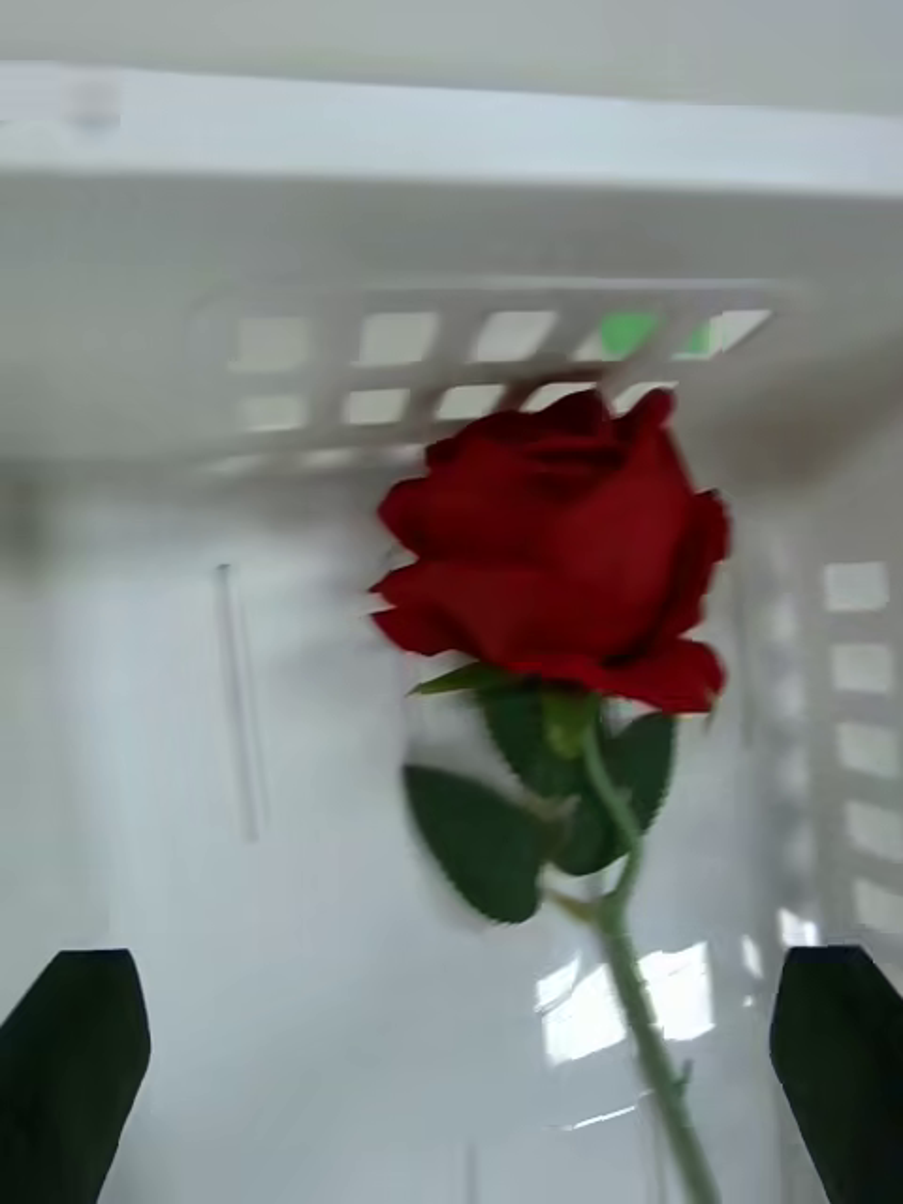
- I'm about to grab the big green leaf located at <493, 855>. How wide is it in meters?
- 0.026 meters
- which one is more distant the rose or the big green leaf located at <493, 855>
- the big green leaf
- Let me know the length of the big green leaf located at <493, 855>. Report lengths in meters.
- 0.054 meters
